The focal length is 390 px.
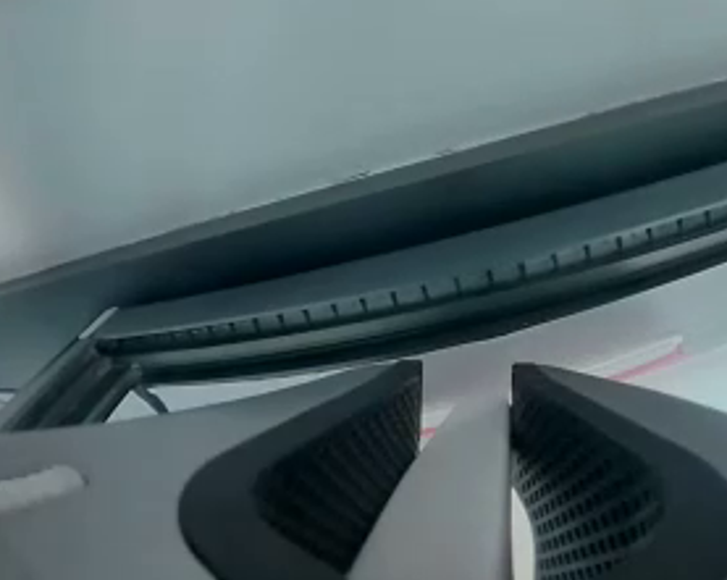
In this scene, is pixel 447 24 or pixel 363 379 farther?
pixel 447 24

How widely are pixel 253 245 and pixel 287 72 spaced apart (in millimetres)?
105

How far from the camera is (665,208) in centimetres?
14.3

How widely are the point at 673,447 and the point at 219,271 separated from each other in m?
0.247

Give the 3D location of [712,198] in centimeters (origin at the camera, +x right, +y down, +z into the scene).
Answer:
(15.5, -3.3, 13.2)

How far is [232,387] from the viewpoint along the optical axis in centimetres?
23.1

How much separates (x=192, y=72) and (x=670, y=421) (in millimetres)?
289

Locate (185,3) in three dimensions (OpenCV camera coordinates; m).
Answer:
(-0.122, -0.166, 0.206)

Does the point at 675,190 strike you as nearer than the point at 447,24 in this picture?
Yes

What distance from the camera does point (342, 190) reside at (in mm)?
238

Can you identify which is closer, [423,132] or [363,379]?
[363,379]

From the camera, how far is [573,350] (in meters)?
0.174

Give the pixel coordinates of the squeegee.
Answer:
(439, 528)

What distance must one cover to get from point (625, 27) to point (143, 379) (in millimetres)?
359

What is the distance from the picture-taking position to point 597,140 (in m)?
0.168

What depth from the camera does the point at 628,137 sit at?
161mm

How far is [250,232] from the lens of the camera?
243mm

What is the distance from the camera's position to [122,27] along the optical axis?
22.3 centimetres
